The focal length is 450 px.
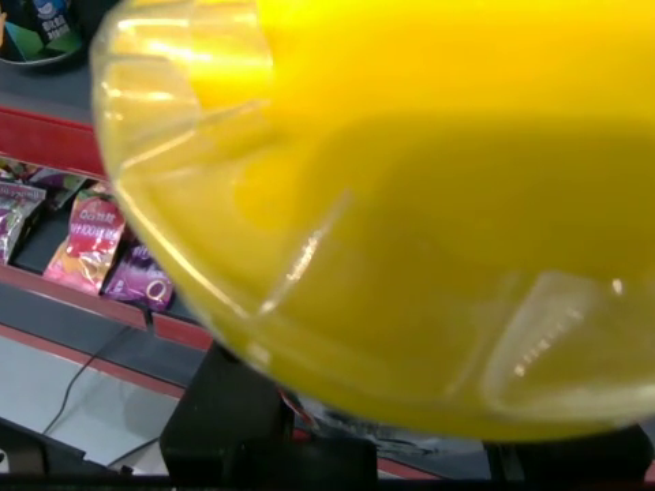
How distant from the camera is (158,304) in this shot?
0.693 metres

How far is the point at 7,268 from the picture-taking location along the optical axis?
77.0 centimetres

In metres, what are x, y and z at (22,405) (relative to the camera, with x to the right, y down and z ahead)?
(-0.718, 0.379, 1.084)

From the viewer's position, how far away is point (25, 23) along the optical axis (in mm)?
316

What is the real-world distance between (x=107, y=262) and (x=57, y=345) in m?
0.507

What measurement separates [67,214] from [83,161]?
572mm

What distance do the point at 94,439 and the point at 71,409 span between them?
0.305 feet

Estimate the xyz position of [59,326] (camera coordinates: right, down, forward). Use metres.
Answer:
(-0.649, 0.197, 1.110)

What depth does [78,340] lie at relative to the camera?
3.581 ft

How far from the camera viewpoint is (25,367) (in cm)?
112.6

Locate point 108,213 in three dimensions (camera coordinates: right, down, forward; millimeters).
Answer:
(-361, -53, 754)

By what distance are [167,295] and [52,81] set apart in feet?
1.355

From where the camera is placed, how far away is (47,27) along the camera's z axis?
1.051 ft

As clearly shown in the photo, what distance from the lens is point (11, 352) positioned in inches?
45.09

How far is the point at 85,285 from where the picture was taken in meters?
0.731

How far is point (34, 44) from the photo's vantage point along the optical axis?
12.86 inches

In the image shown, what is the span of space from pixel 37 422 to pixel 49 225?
1.849 feet
